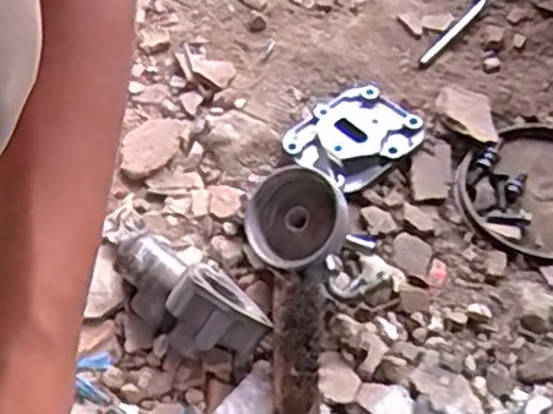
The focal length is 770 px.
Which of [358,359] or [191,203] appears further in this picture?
[191,203]

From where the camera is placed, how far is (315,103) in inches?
27.85

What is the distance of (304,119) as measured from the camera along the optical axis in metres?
0.696

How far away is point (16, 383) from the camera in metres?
0.318

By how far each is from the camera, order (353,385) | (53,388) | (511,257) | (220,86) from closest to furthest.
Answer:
(53,388)
(353,385)
(511,257)
(220,86)

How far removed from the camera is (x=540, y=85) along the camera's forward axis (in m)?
0.722

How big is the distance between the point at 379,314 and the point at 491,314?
0.277 feet

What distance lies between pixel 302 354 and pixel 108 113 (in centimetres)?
25.1

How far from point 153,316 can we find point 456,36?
1.314 feet

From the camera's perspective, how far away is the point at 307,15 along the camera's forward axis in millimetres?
770

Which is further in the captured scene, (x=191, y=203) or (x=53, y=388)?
(x=191, y=203)

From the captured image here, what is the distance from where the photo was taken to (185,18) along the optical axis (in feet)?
2.491

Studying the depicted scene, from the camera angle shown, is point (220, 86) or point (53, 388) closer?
point (53, 388)

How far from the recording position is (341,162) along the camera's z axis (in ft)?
2.095

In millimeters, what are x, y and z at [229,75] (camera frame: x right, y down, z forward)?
(-44, -124, 721)

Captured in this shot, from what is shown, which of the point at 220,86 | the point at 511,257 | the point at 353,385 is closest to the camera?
the point at 353,385

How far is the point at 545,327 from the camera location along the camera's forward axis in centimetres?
60.2

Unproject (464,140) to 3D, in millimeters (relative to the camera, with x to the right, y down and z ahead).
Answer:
(159, -58, 685)

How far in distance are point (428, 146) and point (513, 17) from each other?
0.180m

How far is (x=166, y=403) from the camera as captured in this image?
0.557 meters

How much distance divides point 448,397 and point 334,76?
1.021 ft

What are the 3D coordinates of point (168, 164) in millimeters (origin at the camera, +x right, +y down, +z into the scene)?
(-95, -37, 669)

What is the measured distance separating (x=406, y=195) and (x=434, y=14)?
220mm
